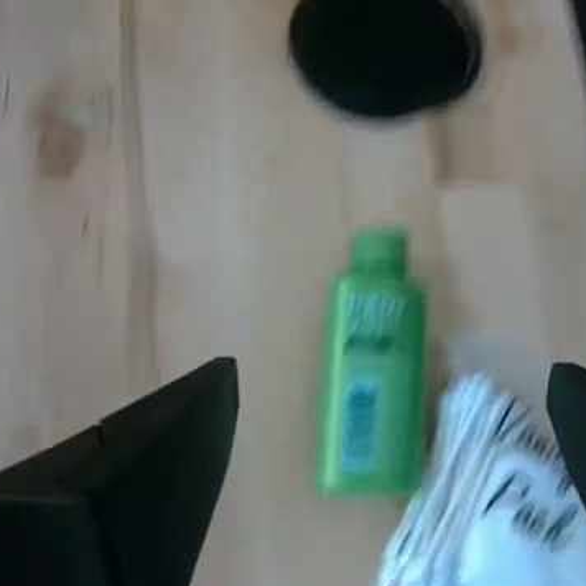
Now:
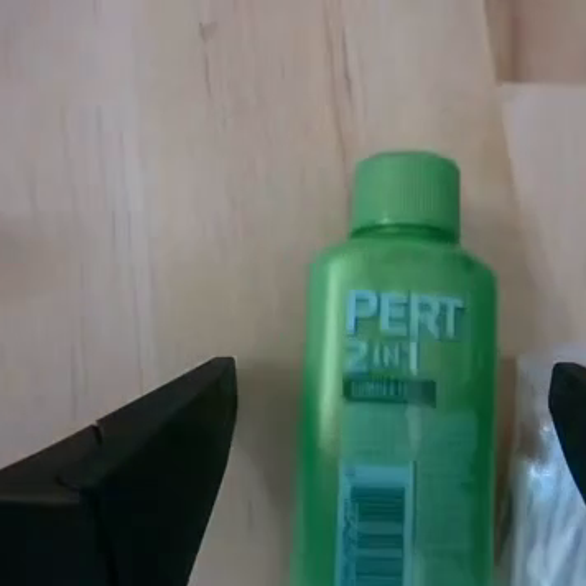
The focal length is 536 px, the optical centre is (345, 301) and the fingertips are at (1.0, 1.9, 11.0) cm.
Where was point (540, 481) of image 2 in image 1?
[453, 399]
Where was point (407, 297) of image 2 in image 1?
[379, 299]
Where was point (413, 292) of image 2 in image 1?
[382, 297]
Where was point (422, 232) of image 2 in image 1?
[387, 269]
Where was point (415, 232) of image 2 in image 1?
[383, 269]
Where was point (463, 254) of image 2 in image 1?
[408, 280]
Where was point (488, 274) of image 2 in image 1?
[420, 289]
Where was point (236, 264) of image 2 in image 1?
[291, 283]
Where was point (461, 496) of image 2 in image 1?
[404, 397]
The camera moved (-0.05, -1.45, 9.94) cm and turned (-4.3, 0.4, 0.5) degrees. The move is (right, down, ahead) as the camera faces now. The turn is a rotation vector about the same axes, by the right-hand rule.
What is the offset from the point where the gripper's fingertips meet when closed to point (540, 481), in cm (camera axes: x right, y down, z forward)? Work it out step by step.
Same point in image 1: (453, 399)
Lens distortion: small
Corrected for the turn = (453, 399) rotated by (4.3, -0.4, -0.5) degrees = (449, 357)
Disparity in y = 357 − 481 = -124 px
Pixels from centre = 357 − 301 = 56 px
Depth = (focal length × move down − pixels from centre × move ahead) / disparity = (536 × (-1.45) − 56 × 9.94) / (-124) = (-777.2 − 556.64) / (-124) = -1333.84 / (-124) = 10.8 cm
Right of the camera = (x − centre x) × depth / focal length = (540 − 345) × 10.8 / 536 = 3.9 cm
Down from the camera = (y − centre y) × depth / focal length = (481 − 301) × 10.8 / 536 = 3.6 cm
From the fingertips = (right, down, depth) − fingertips = (3.9, 3.6, 10.8) − (1.0, 1.9, 11.0) = (2.9, 1.7, -0.2) cm
Would the fingertips close on that exact spot? maybe
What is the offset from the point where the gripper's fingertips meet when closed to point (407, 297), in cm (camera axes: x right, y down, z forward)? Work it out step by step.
Same point in image 1: (379, 299)
Lens distortion: small
Corrected for the turn = (379, 299) rotated by (4.3, -0.4, -0.5) degrees = (375, 258)
Disparity in y = 258 − 297 = -39 px
Pixels from centre = 258 − 301 = -43 px
Depth = (focal length × move down − pixels from centre × move ahead) / disparity = (536 × (-1.45) − (-43) × 9.94) / (-39) = (-777.2 − (-427.42)) / (-39) = -349.78 / (-39) = 9.0 cm
Right of the camera = (x − centre x) × depth / focal length = (407 − 345) × 9.0 / 536 = 1.0 cm
Down from the camera = (y − centre y) × depth / focal length = (297 − 301) × 9.0 / 536 = -0.1 cm
From the fingertips = (right, down, depth) − fingertips = (1.0, -0.1, 9.0) − (1.0, 1.9, 11.0) = (0.0, -2.0, -2.0) cm
Would the fingertips close on that exact spot? no
